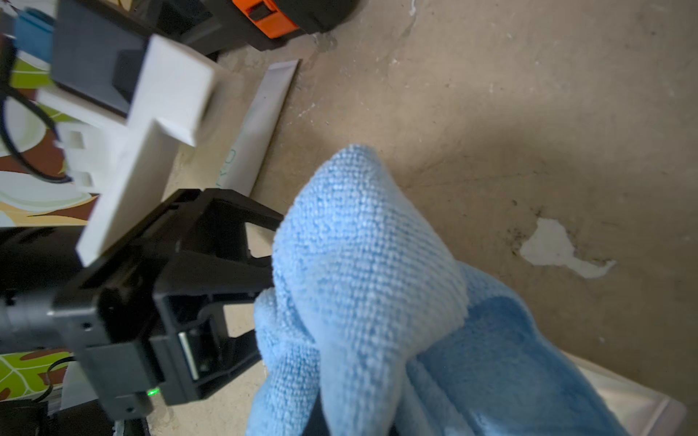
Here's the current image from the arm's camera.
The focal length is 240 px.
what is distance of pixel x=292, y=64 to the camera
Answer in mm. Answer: That's 233 mm.
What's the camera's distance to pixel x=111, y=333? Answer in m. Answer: The depth is 0.086 m.
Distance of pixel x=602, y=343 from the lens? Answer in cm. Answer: Around 9.8 cm.
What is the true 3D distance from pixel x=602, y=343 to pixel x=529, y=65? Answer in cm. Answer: Close to 12.4 cm.
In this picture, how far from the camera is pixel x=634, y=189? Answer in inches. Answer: About 3.9 in.
